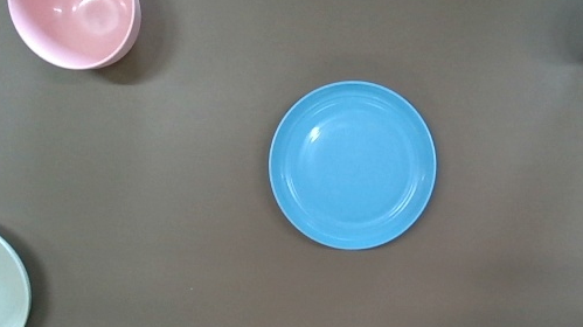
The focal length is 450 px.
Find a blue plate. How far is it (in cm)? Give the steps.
Position in the image: (353, 165)
Endpoints: (352, 82), (352, 249)
Span in pixels = 249 − 82 = 167 px
Real span ≈ 20.1 cm
Distance = focal length × real span / span in pixels = 450 × 20.1 / 167 = 54.2 cm
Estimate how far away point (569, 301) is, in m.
0.59
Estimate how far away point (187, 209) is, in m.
0.57
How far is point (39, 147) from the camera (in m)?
0.56
